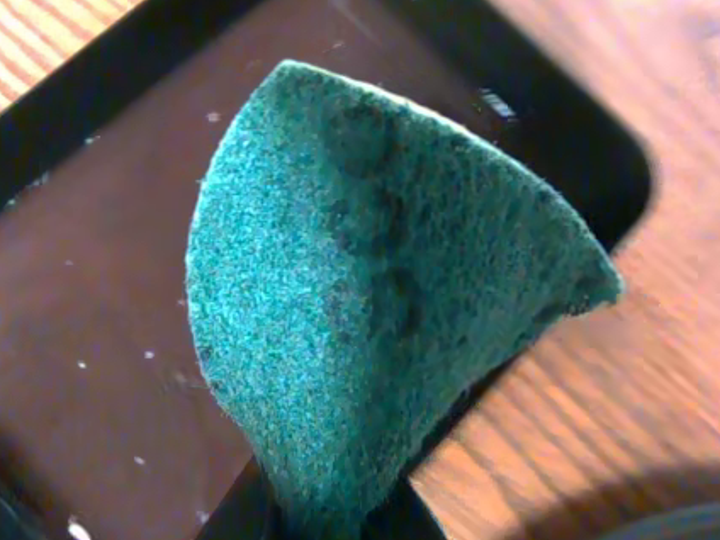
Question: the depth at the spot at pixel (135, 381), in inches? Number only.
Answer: 8.3

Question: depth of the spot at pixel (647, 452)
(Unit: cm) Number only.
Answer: 23.9

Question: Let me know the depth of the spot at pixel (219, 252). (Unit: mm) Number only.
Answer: 69

